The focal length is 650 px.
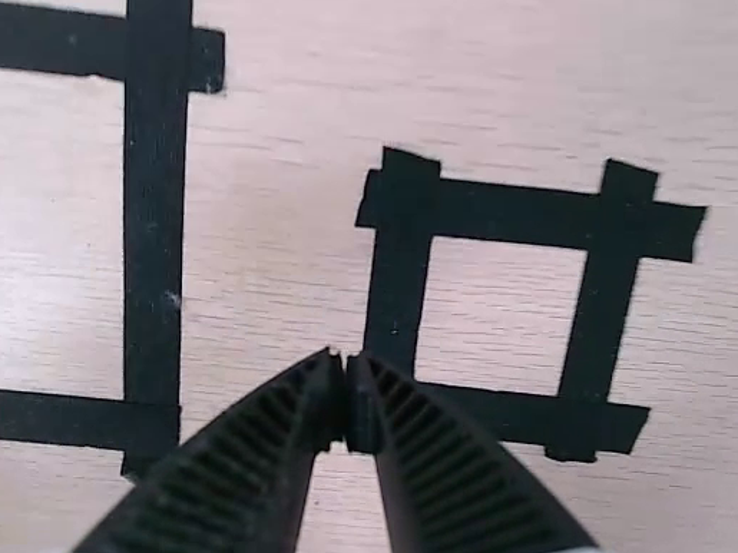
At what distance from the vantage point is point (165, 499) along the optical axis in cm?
9.0

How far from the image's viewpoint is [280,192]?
0.205m

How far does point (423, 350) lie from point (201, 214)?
0.085 meters

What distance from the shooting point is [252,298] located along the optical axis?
214mm

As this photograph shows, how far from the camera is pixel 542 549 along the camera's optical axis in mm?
82

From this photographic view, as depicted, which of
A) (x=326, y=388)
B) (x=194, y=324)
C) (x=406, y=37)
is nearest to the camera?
(x=326, y=388)

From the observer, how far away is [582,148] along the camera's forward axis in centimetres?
20.3

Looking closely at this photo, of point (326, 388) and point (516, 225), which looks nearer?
point (326, 388)

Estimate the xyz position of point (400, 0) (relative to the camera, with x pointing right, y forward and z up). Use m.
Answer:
(0.009, 0.192, 0.081)

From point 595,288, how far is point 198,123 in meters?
0.137

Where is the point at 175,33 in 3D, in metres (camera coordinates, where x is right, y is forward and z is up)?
(-0.057, 0.193, 0.071)

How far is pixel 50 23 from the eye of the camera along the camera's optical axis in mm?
192

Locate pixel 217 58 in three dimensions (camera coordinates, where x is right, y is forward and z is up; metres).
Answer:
(-0.045, 0.195, 0.065)

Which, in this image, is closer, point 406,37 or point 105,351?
point 406,37

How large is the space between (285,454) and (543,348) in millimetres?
139

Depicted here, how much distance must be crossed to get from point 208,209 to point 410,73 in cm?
7.5

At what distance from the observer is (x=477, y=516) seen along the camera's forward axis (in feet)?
0.290

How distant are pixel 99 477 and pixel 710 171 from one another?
22.7cm

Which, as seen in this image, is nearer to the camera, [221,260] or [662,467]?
[221,260]

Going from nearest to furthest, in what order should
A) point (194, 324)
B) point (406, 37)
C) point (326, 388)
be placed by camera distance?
point (326, 388) < point (406, 37) < point (194, 324)

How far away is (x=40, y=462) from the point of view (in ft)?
0.744

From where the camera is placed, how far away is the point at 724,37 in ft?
0.639
